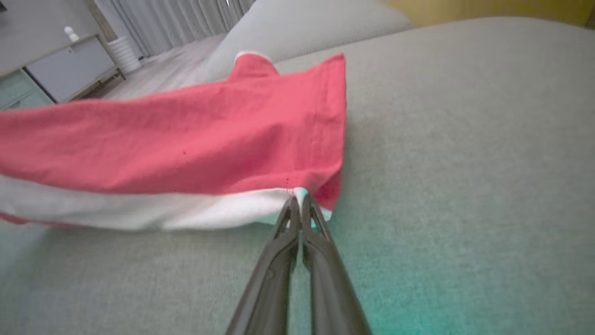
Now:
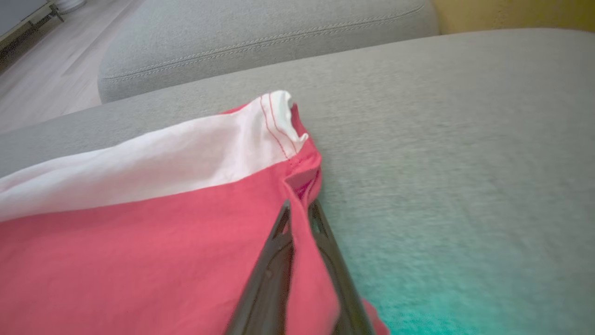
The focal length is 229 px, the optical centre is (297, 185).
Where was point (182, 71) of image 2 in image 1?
hidden
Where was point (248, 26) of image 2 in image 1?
[296, 43]
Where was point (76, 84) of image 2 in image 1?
hidden
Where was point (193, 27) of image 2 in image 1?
[260, 48]
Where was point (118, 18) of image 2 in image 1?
[172, 75]
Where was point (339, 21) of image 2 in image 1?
[353, 34]
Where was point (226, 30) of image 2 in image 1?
[282, 47]
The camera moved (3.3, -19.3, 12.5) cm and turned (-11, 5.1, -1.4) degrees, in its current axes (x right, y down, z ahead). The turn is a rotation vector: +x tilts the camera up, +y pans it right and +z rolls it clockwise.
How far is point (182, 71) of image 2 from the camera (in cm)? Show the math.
Same point in image 1: hidden, so can't triangulate
Depth by eye ≈ 33.3 cm
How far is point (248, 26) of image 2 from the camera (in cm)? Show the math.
Same point in image 1: (296, 43)
Lens distortion: small
Without the rotation = (296, 43) rotated by (11, -5.1, 1.4) degrees = (278, -28)
Parallax in y = -28 - 26 = -54 px
Pixels from centre = -28 - 185 = -213 px
Depth = (focal length × move down - pixels from centre × move ahead) / parallax = (229 × (-19.3) - (-213) × 12.5) / (-54) = (-4419.7 - (-2662.5)) / (-54) = -1757.2 / (-54) = 32.5 cm
